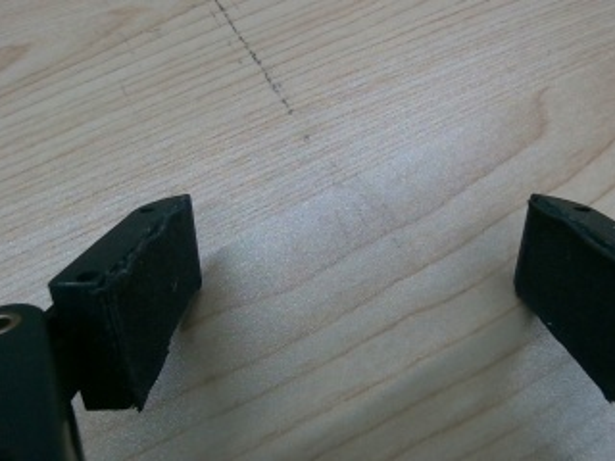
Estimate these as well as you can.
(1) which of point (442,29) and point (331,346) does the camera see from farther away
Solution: Point (442,29) is the farther one.
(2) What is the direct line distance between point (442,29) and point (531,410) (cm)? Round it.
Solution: Estimated: 12 centimeters.
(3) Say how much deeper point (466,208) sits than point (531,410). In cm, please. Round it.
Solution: That's about 2 centimeters.
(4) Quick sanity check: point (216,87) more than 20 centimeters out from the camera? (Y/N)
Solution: N
